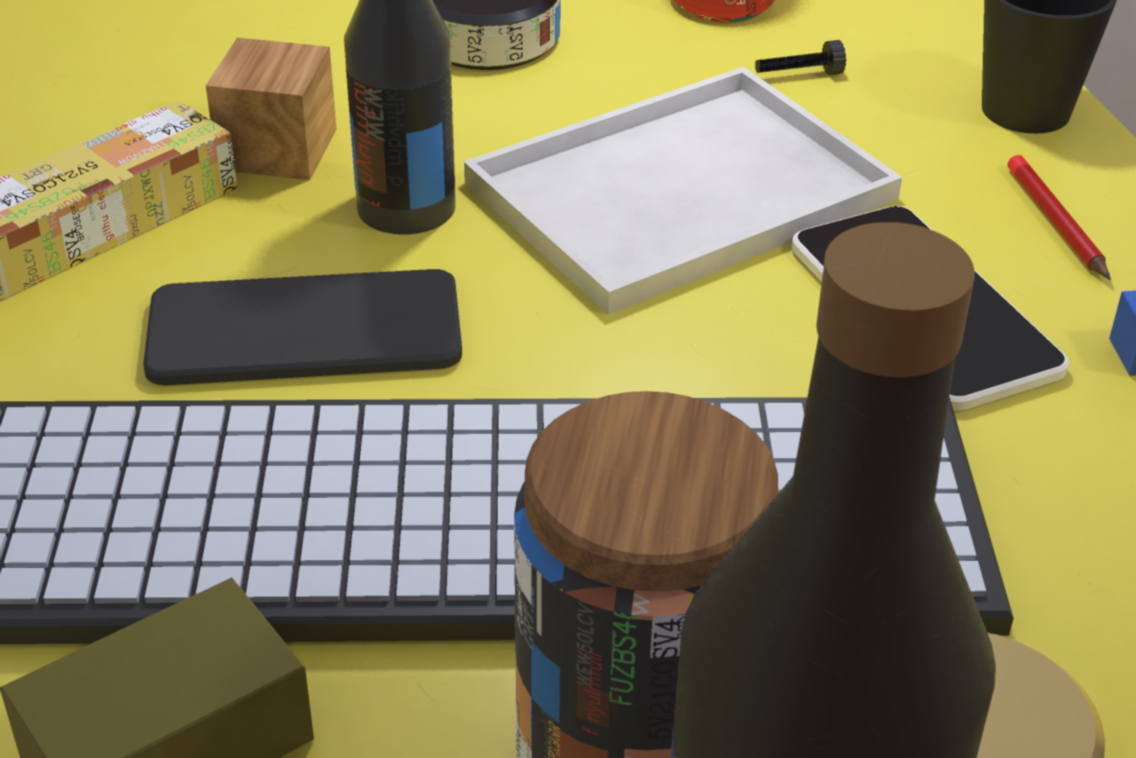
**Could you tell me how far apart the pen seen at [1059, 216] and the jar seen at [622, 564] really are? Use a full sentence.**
The pen seen at [1059, 216] and the jar seen at [622, 564] sit about 46 cm from each other.

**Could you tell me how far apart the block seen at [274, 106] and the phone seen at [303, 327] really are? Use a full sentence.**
The block seen at [274, 106] and the phone seen at [303, 327] sit about 14 cm from each other.

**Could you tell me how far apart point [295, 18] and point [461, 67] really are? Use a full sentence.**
Point [295, 18] and point [461, 67] sit about 12 cm from each other.

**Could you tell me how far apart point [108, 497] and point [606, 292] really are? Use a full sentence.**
Point [108, 497] and point [606, 292] sit about 25 cm from each other.

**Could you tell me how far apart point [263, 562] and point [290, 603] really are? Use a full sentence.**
Point [263, 562] and point [290, 603] sit about 2 cm from each other.

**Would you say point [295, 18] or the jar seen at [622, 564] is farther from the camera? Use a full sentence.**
Of point [295, 18] and the jar seen at [622, 564], the more remote from the camera is point [295, 18].

